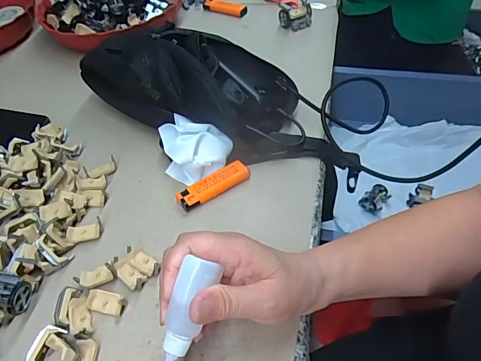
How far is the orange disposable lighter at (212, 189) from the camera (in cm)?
40.1
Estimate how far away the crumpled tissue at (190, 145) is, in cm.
42.7
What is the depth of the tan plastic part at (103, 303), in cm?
32.8
